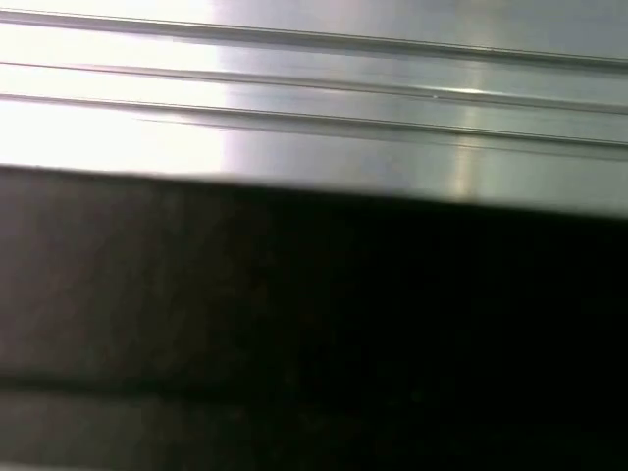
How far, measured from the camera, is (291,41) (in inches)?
7.22

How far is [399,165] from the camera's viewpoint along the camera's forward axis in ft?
0.616

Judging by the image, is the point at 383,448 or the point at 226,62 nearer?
the point at 383,448

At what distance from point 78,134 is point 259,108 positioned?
9.1 centimetres

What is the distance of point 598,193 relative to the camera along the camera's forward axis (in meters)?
0.182

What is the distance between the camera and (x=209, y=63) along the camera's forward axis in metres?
0.187

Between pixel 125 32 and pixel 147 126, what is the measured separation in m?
0.045

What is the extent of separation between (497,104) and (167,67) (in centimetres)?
16.1

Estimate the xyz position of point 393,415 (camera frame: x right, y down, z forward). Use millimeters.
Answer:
(35, 76, 167)

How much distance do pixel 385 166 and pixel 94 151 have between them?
0.142m

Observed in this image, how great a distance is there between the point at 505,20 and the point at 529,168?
7.0cm

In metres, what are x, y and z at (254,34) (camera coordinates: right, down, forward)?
(-0.028, -0.098, 0.183)

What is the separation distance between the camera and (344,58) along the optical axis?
0.607 ft

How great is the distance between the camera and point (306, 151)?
190 millimetres

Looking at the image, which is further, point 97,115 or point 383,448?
point 97,115

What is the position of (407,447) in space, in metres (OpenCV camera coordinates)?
(0.041, 0.089, 0.167)

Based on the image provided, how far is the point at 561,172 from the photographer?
0.607 ft

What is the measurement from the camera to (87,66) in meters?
0.188

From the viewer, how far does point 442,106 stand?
18.8cm

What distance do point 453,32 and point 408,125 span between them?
0.047 metres
